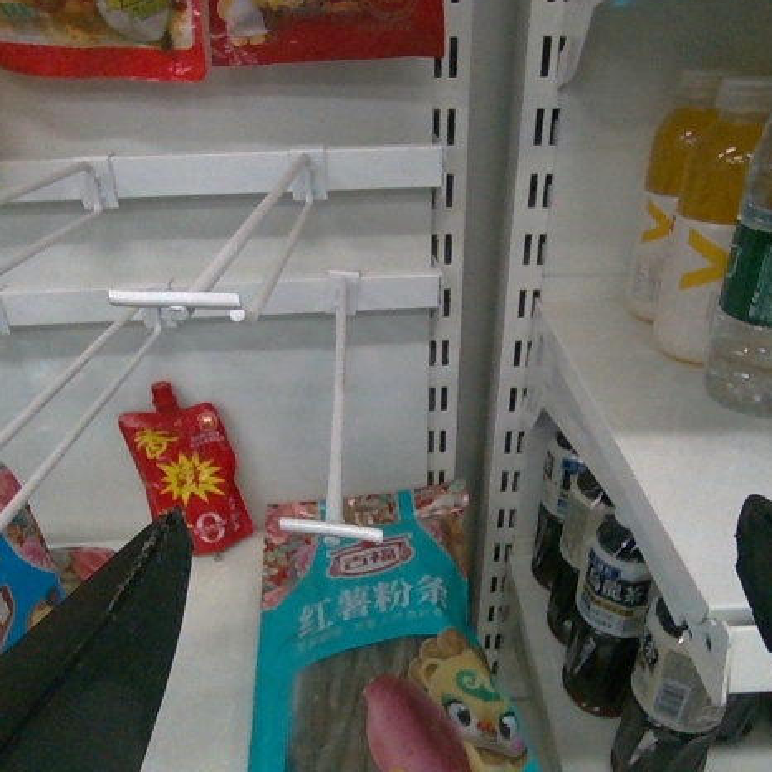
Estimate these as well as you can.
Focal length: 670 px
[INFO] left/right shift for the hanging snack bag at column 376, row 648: Left: 2.6 centimeters
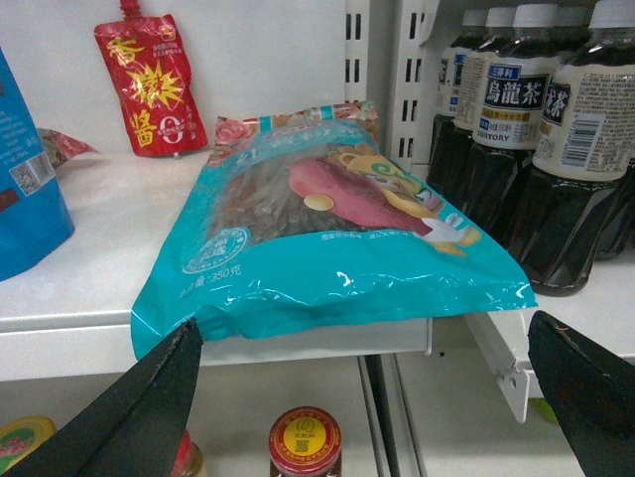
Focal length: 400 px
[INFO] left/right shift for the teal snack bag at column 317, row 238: Left: 1.4 centimeters
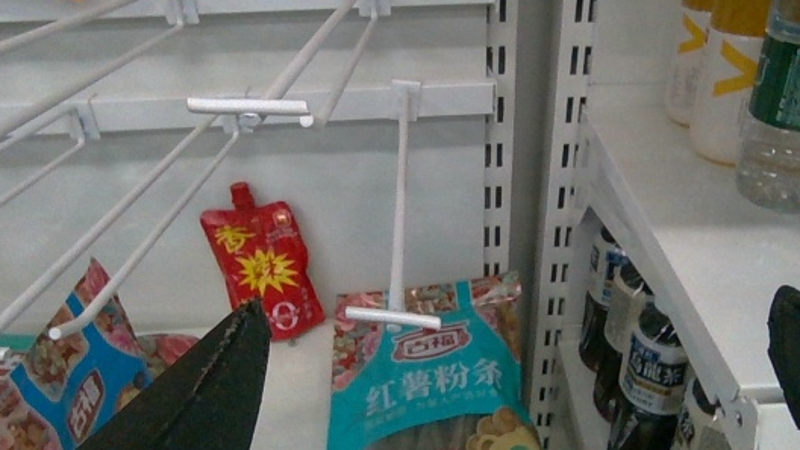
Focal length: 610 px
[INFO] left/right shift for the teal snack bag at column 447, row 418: Left: 2.0 centimeters
